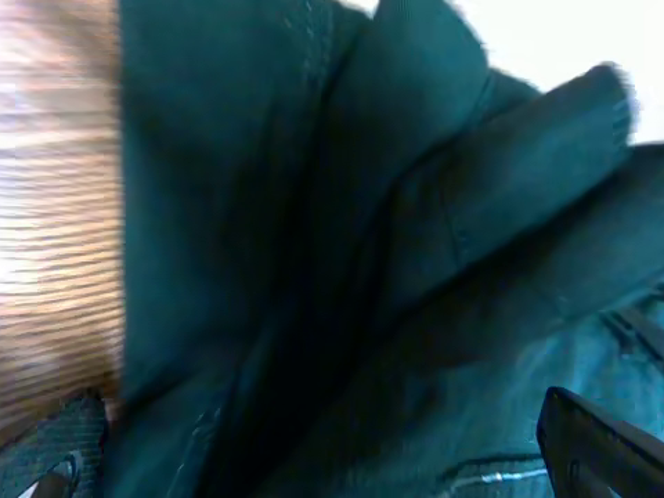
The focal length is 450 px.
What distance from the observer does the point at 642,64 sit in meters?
0.212

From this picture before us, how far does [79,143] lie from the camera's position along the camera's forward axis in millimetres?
87

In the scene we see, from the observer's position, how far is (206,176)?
10.4 cm

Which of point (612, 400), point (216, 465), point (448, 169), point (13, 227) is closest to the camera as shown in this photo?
point (13, 227)

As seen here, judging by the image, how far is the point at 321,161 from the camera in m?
0.120

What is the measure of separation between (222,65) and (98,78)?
0.026 meters

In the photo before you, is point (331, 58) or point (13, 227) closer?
point (13, 227)

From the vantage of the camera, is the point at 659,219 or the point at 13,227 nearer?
the point at 13,227

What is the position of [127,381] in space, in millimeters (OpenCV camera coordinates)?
(-47, 31, 103)

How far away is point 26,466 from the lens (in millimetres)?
70

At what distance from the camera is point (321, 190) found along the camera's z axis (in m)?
0.122

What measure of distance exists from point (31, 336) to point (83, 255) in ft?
0.064

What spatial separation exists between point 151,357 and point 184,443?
2.2 centimetres

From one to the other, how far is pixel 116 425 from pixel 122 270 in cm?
3.6

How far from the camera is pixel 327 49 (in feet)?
0.376

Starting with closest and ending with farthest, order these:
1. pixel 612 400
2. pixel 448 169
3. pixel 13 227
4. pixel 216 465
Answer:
1. pixel 13 227
2. pixel 216 465
3. pixel 448 169
4. pixel 612 400

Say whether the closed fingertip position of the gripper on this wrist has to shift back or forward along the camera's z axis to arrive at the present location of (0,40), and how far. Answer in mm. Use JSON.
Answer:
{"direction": "back", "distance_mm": 18}

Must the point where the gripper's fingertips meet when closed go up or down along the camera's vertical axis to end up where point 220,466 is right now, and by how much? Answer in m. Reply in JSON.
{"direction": "down", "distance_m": 0.021}

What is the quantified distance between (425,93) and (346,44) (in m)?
0.027

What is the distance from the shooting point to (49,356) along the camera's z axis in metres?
0.093

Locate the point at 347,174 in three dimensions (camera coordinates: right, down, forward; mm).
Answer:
(4, -20, 124)

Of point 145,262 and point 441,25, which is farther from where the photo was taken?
point 441,25

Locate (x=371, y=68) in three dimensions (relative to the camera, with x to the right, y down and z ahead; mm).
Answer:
(11, -48, 120)

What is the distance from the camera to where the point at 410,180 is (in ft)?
0.433

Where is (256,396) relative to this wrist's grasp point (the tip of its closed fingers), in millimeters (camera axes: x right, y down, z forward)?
(-18, 5, 22)

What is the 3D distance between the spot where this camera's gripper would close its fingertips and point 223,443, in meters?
0.034
